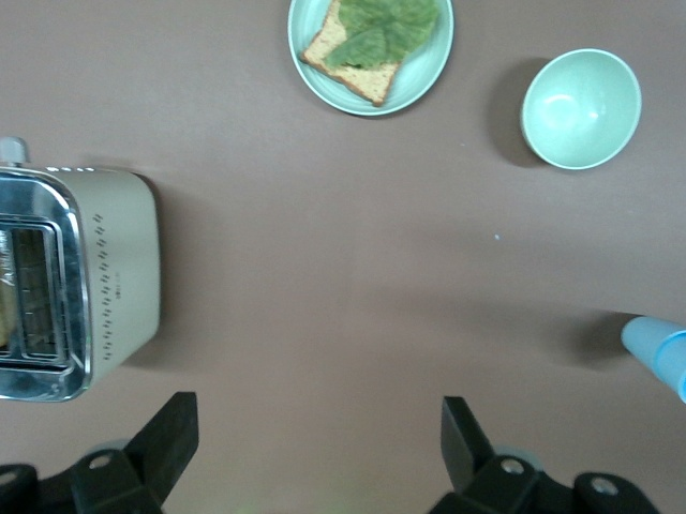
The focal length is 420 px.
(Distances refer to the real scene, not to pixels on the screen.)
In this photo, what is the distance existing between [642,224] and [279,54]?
21.13 inches

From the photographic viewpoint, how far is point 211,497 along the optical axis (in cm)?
68.0

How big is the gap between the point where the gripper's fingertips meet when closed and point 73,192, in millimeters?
390

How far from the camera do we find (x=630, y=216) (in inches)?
22.01

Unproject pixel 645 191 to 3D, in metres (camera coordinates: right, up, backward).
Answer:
(0.401, 0.095, -0.551)

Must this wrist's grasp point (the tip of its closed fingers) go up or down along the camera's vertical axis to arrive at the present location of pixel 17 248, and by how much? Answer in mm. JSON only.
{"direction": "up", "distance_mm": 75}

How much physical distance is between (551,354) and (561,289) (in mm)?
100

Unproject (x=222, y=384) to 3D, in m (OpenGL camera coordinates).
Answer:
(-0.190, -0.189, -0.636)

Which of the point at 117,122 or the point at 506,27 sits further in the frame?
the point at 117,122

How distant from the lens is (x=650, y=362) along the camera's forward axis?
0.523m

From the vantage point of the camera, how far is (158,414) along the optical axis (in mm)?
129

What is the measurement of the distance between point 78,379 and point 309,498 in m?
0.411

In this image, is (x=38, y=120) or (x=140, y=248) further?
(x=38, y=120)

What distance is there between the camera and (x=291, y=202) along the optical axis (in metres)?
0.573

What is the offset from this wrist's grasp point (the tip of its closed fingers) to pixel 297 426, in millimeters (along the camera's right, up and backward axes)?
(-66, -195, -481)

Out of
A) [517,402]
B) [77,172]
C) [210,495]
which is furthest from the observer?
[210,495]

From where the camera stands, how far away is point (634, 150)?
0.541 metres

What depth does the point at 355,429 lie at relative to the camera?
2.110 ft

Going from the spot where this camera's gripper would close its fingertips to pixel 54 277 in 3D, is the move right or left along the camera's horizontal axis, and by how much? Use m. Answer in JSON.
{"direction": "left", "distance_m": 0.291}

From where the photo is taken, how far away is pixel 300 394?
2.080 feet

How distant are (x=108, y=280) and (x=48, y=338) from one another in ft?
0.299

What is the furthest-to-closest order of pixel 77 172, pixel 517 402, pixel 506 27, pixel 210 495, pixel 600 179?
pixel 210 495, pixel 517 402, pixel 600 179, pixel 506 27, pixel 77 172

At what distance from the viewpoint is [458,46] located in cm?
52.3

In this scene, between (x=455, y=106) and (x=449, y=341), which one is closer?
(x=455, y=106)

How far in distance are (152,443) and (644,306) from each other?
670 mm

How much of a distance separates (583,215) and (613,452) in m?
0.375

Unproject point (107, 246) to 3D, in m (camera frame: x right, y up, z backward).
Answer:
(-0.263, 0.016, -0.455)
